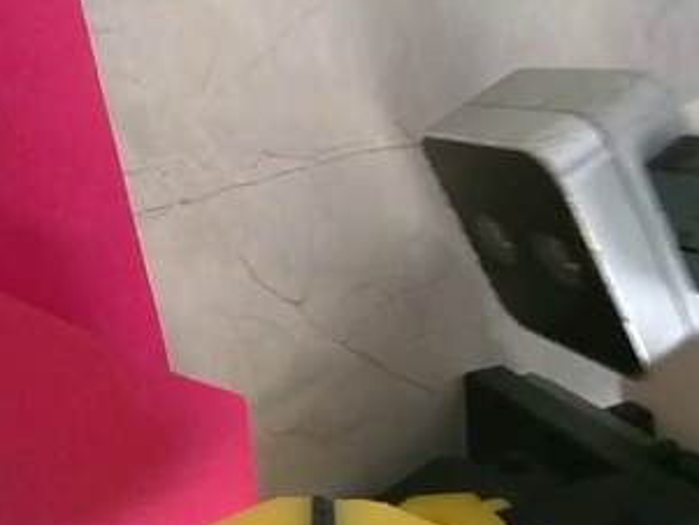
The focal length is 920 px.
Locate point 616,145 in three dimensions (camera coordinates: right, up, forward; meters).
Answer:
(0.036, 0.016, 0.123)

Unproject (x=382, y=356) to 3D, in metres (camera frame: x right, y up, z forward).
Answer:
(0.006, -0.018, 0.175)

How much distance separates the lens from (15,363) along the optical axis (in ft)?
0.38

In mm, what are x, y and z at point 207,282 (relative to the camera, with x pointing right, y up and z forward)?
(-22, -3, 142)

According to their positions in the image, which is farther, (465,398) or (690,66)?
(690,66)

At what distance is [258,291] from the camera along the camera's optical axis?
5.90 inches

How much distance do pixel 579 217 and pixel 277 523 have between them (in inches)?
2.45

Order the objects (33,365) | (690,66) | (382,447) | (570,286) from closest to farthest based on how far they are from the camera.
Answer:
(33,365) < (570,286) < (382,447) < (690,66)

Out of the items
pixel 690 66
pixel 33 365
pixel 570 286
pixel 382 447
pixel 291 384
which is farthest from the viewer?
pixel 690 66

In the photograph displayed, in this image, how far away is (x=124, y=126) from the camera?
126 mm

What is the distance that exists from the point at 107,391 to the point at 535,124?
0.07 metres

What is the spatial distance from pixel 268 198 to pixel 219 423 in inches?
1.43

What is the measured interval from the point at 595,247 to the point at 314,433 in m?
0.07

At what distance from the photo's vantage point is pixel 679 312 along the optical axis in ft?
0.43

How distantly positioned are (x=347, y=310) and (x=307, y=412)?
19 millimetres

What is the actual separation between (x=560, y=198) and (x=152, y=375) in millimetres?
62

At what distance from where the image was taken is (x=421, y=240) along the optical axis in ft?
0.58

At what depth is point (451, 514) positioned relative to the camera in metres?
0.15

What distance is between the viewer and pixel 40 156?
117 mm

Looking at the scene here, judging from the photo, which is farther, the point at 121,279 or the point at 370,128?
the point at 370,128

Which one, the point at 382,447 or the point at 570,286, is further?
the point at 382,447

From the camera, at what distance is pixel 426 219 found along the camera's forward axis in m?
0.18

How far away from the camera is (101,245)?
126 millimetres
